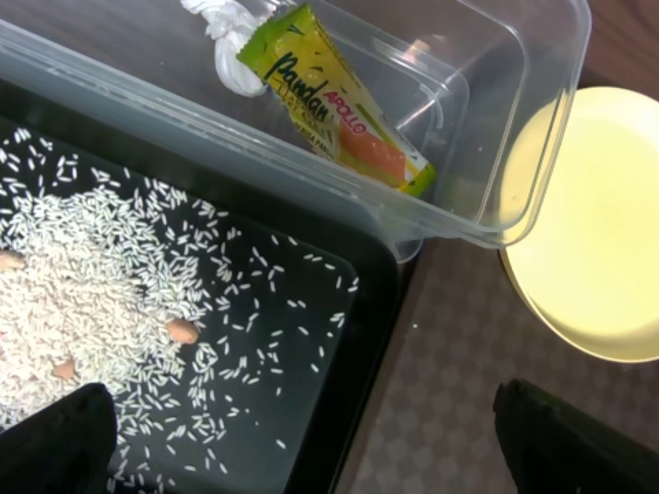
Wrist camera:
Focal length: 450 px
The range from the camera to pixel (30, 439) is 65 millimeters.
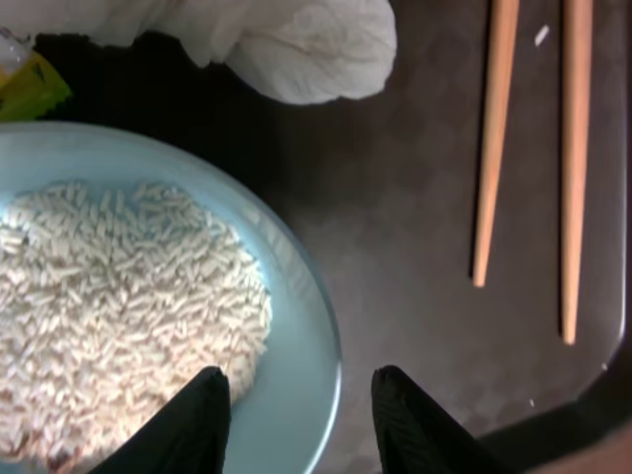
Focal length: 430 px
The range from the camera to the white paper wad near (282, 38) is 100 millimeters.
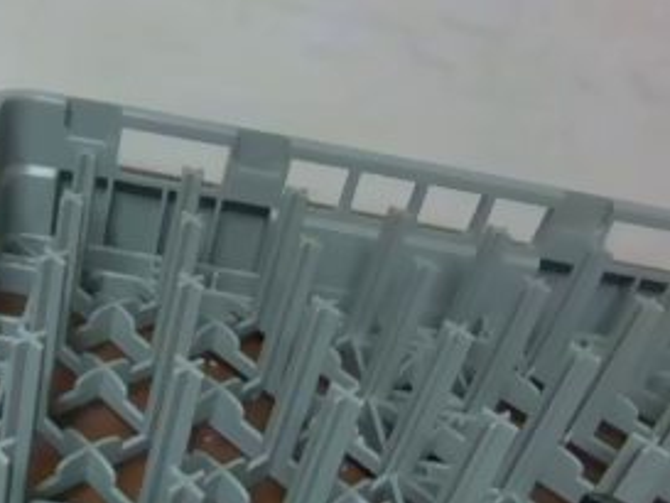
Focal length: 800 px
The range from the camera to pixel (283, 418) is 339 millimeters.
